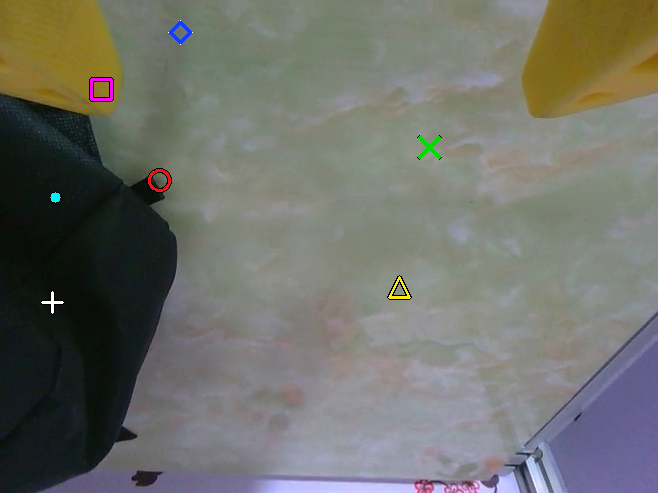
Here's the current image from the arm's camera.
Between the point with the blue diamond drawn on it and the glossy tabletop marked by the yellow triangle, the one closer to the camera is the point with the blue diamond drawn on it.
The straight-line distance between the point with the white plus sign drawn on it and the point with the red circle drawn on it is six centimetres.
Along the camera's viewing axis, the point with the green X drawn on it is sixteen centimetres out.
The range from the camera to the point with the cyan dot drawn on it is fourteen centimetres.
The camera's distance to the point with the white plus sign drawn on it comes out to thirteen centimetres.
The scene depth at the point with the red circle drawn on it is seventeen centimetres.
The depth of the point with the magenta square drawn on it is nine centimetres.
